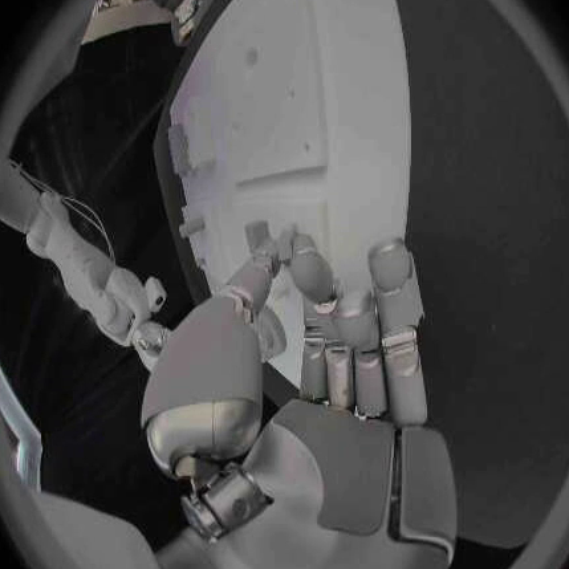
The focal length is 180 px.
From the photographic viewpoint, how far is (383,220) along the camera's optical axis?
9.2 cm

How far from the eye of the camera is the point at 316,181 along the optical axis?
0.115 m

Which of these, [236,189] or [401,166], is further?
[236,189]

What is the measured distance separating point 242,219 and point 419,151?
0.537ft

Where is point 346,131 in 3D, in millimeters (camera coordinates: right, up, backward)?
(35, 73, -88)

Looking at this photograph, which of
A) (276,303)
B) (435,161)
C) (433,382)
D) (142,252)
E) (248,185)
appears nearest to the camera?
(435,161)

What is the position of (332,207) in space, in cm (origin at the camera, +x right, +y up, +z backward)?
(3.1, 4.2, -11.4)

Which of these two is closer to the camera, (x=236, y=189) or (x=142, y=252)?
(x=236, y=189)

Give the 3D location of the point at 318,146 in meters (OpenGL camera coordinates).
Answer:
(0.020, 0.067, -0.097)

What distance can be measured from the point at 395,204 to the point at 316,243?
0.057 m

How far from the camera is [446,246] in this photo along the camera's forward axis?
0.071 metres

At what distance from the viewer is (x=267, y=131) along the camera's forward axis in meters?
0.120

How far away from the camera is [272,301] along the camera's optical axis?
0.208 m

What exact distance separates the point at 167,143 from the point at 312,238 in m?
0.454

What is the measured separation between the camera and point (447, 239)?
70 millimetres

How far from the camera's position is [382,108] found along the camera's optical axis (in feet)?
0.228

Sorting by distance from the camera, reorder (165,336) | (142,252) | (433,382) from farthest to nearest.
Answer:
1. (142,252)
2. (165,336)
3. (433,382)

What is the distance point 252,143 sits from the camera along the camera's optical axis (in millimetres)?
136

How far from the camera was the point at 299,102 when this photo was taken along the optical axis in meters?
0.094

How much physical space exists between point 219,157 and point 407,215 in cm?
20.0

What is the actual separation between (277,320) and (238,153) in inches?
5.93

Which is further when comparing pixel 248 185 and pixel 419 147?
pixel 248 185

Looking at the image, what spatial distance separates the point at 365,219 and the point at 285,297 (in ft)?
0.357
